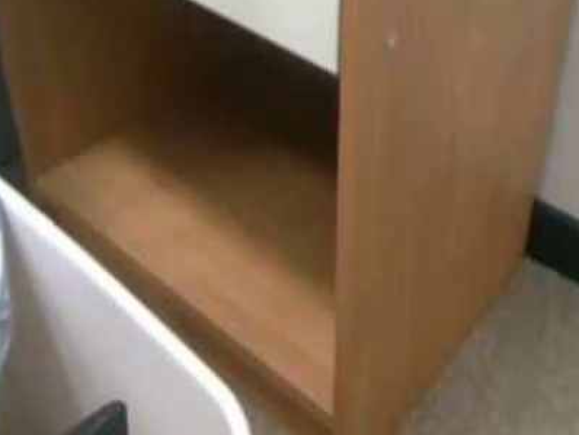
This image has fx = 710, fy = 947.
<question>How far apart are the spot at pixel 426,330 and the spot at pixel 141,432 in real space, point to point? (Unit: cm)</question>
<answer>32.7 centimetres</answer>
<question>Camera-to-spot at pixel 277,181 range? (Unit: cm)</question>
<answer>72.8 centimetres</answer>
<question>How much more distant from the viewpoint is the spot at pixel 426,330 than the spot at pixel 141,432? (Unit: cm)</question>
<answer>26.9 centimetres</answer>
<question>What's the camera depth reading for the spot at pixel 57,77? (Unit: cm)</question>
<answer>71.8 centimetres</answer>
